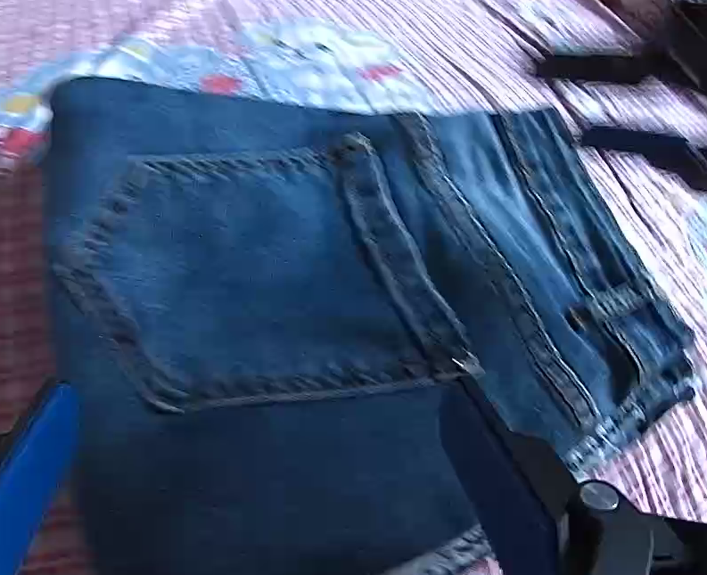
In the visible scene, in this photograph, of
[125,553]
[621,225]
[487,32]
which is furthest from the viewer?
[487,32]

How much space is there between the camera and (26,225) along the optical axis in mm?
224

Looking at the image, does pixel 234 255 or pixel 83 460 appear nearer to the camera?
pixel 83 460

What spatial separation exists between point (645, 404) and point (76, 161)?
26.0 centimetres

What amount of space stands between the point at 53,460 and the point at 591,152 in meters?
0.386

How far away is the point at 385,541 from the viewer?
6.08 inches

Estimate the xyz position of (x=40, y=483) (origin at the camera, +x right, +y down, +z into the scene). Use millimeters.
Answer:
(-56, 38, 86)

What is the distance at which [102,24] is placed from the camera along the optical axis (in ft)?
1.155

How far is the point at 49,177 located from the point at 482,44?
0.398 m

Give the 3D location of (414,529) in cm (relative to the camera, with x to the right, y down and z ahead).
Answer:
(2.1, 7.5, 15.9)

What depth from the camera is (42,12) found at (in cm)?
35.6

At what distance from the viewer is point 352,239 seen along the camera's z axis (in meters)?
0.220

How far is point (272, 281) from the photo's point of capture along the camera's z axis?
199 millimetres

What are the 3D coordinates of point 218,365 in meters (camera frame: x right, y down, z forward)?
(-0.043, 0.026, 0.174)

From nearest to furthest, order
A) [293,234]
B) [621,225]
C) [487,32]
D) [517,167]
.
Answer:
[293,234] → [517,167] → [621,225] → [487,32]

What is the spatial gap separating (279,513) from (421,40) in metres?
0.397

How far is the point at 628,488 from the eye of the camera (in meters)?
0.214

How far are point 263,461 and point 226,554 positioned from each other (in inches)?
1.23

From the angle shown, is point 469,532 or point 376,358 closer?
point 469,532

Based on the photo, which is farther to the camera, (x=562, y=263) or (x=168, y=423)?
(x=562, y=263)

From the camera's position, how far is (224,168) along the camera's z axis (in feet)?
0.728

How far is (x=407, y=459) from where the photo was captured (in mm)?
171

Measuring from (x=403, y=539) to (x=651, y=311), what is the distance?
0.164m
